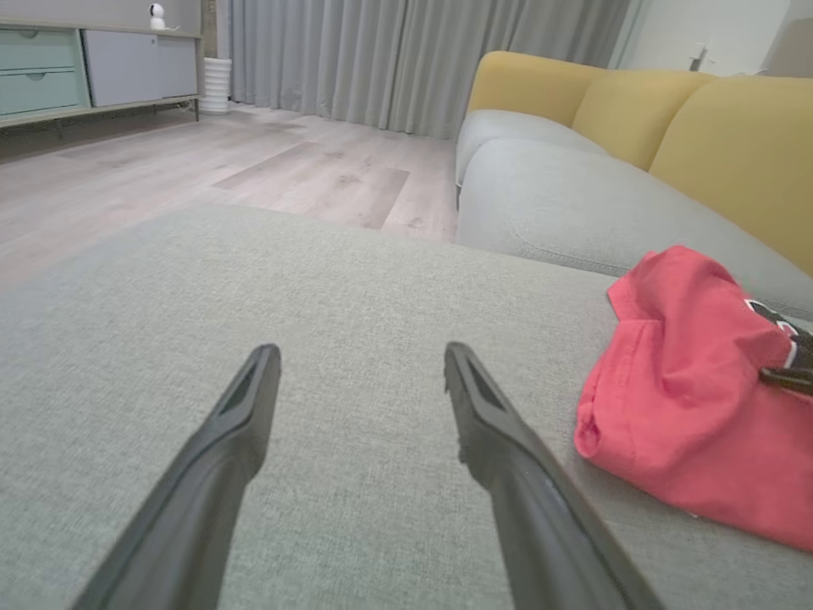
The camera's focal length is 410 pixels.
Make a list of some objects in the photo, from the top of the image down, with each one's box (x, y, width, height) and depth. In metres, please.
1. gray curtain: [231, 0, 397, 138], 3.249 m
2. white ribbed plant pot: [200, 58, 32, 56], 2.800 m

